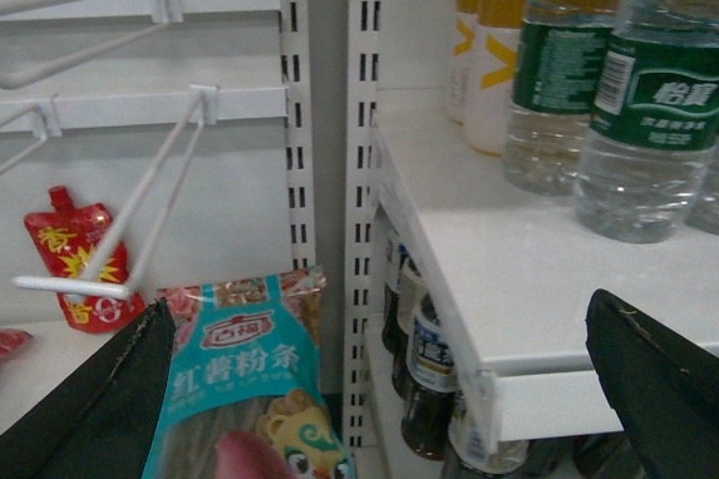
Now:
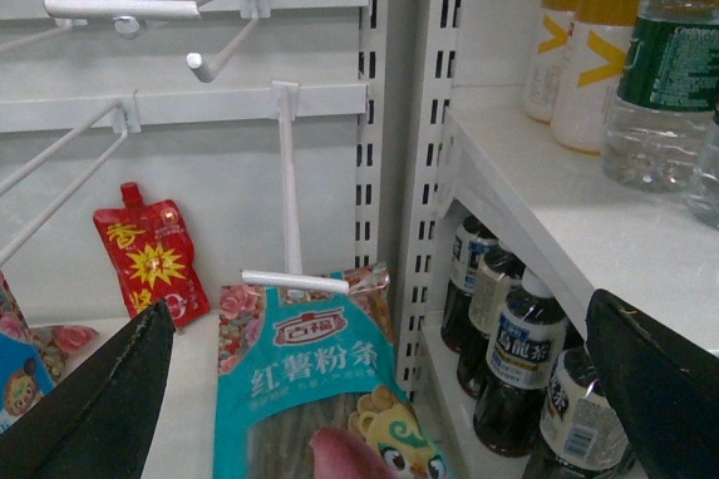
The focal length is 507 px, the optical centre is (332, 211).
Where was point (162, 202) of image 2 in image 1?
[92, 205]
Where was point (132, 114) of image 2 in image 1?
[51, 118]
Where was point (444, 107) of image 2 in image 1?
[371, 109]
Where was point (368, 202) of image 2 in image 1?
[302, 205]
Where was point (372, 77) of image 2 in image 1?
[296, 80]
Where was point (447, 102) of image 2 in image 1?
[373, 104]
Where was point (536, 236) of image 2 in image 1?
[420, 239]
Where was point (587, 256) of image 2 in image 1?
[459, 259]
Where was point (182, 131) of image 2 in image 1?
[107, 134]
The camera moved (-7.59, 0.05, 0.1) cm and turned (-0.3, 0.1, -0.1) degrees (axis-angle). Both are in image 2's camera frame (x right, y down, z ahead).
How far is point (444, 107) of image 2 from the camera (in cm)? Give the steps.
Same point in image 1: (371, 109)
Lens distortion: small
With the camera's turn undone = (371, 109) rotated by (0.3, -0.1, 0.1) degrees = (370, 106)
Disparity in x = 370 - 444 = -74 px
Pixels from centre = 370 - 332 = 38 px
Depth = (focal length * move right - pixels from centre * move ahead) / disparity = (507 * (-7.59) - 38 * 0.1) / (-74) = (-3848.13 - 3.8) / (-74) = -3851.93 / (-74) = 52.1 cm
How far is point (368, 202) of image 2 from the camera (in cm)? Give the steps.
Same point in image 1: (302, 205)
Lens distortion: small
With the camera's turn undone = (302, 205) rotated by (0.3, -0.1, 0.1) degrees = (301, 202)
Disparity in x = 301 - 368 = -67 px
Pixels from centre = 301 - 332 = -31 px
Depth = (focal length * move right - pixels from centre * move ahead) / disparity = (507 * (-7.59) - (-31) * 0.1) / (-67) = (-3848.13 - (-3.1)) / (-67) = -3845.03 / (-67) = 57.4 cm
